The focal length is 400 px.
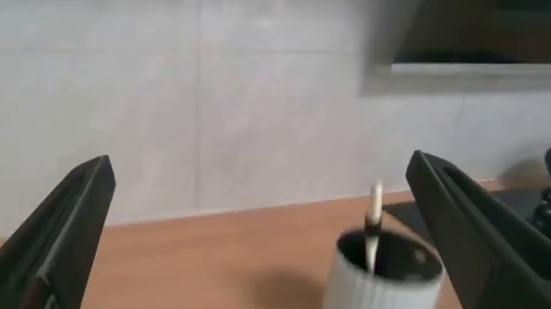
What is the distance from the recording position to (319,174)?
1.048m

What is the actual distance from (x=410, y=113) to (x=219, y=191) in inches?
21.31

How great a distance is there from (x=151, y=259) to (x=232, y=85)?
0.395 metres

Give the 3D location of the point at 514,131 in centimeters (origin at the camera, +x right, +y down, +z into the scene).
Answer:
(72.0, -6.6, 129.3)

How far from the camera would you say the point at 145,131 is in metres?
0.810

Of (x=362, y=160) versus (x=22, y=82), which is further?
(x=362, y=160)

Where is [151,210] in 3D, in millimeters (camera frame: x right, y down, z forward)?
(-288, 128, 889)

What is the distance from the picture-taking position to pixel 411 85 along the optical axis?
3.444 ft

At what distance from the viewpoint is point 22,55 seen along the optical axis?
2.180 ft

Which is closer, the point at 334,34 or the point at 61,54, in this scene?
the point at 61,54

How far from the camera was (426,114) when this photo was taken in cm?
111.3

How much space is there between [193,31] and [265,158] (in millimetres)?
338

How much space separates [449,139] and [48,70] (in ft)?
3.399

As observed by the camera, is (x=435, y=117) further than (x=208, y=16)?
Yes

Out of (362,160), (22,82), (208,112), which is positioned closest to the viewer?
(22,82)

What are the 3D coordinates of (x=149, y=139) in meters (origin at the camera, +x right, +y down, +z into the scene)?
(-0.268, -0.033, 0.820)

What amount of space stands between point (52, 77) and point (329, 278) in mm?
594

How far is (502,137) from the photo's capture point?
128.1 cm

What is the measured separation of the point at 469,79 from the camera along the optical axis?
112.5 cm

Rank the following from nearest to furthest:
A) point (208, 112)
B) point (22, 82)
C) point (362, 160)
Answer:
point (22, 82) → point (208, 112) → point (362, 160)

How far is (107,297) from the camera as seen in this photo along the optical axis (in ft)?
2.039

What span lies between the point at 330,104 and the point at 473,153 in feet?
1.807

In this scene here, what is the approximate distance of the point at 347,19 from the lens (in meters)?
0.904
